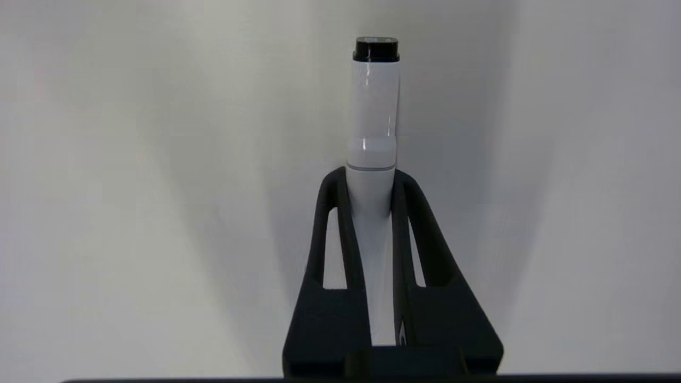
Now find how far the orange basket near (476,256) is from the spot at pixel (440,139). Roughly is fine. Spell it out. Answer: no orange basket in this image
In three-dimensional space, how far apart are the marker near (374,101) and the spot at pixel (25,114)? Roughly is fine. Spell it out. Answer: thirteen centimetres
